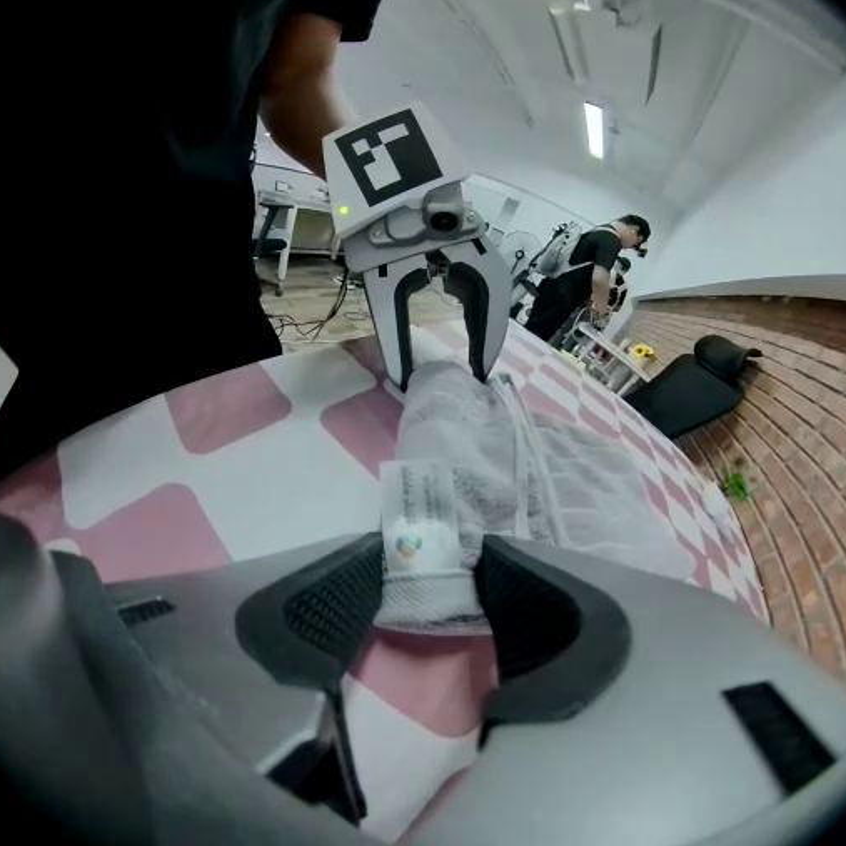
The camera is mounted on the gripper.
**Width of the white label @ (423, 543) greater than 7 cm?**
No.

